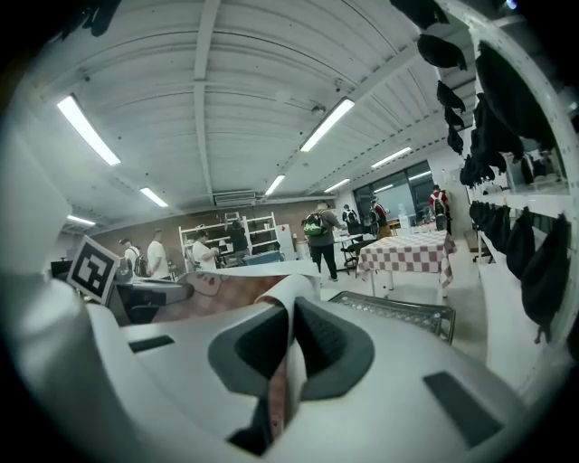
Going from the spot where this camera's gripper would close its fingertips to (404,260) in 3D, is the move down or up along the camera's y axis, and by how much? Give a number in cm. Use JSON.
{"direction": "down", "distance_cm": 19.0}

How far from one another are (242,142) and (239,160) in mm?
549

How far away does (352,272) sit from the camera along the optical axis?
261.5 cm

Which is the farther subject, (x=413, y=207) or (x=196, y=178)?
(x=413, y=207)

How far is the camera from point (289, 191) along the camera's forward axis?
15.643ft

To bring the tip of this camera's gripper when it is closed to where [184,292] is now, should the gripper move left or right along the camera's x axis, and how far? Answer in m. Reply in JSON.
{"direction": "left", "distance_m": 0.154}

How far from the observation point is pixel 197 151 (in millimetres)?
1801

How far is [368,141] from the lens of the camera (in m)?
2.586

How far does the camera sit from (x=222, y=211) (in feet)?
12.816

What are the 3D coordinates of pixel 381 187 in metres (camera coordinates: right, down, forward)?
(3.077, -1.595, 4.330)

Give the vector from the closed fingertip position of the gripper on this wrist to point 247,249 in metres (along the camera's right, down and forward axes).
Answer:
(-1.352, 0.437, 3.538)

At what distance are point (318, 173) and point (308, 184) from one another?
2.800ft

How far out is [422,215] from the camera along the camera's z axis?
137.06 inches

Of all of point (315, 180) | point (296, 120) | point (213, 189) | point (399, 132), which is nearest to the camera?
point (296, 120)

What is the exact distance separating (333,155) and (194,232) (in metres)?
4.254

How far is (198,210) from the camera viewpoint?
3610 millimetres

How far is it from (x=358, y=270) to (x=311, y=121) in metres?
2.290

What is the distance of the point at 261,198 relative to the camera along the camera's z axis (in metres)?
4.361

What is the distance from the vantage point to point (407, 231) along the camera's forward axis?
3607 mm

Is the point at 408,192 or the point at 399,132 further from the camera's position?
the point at 408,192

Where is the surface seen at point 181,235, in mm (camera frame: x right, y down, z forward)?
(-3158, 109, 3086)

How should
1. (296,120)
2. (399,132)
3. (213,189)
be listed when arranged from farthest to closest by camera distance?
(213,189) → (399,132) → (296,120)

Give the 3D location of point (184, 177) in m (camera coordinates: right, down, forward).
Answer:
(-2.423, -1.168, 2.333)

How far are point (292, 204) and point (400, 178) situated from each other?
3958 millimetres

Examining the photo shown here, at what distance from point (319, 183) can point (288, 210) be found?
151.4 cm

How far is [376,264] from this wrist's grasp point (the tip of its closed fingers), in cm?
136.2
